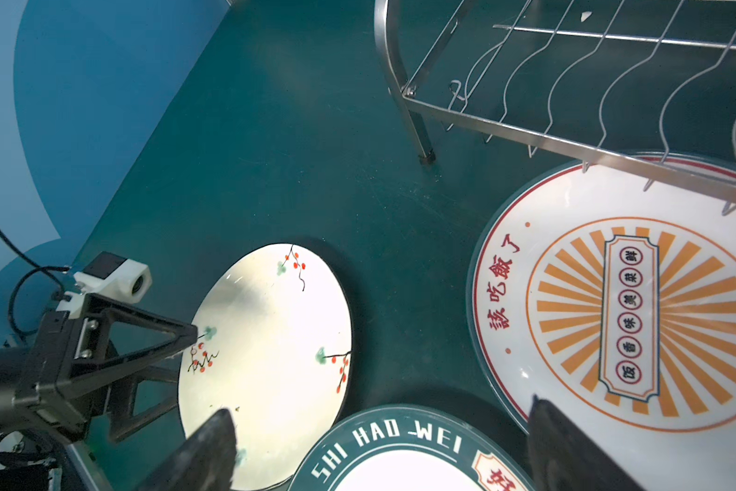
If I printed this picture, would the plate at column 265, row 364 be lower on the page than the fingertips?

No.

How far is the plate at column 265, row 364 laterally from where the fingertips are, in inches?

3.9 in to the left.

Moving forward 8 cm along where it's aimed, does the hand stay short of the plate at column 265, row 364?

Yes.

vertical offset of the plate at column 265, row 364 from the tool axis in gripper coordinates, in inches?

5.6 in down.

